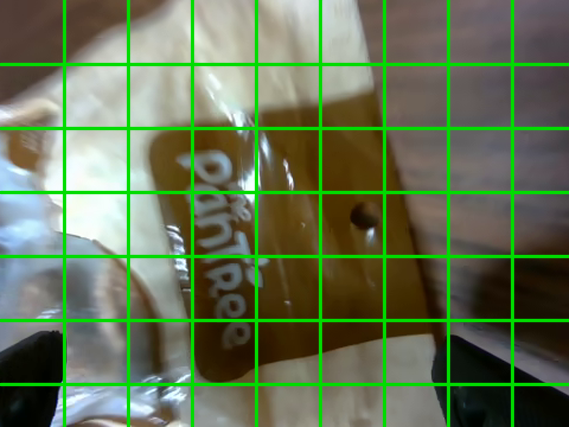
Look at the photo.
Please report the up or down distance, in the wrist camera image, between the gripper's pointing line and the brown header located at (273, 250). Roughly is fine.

Up 9 millimetres

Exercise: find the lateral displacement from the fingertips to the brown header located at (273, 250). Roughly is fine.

Right 7 millimetres

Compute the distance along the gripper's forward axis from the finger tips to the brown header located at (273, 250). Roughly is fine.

34 millimetres

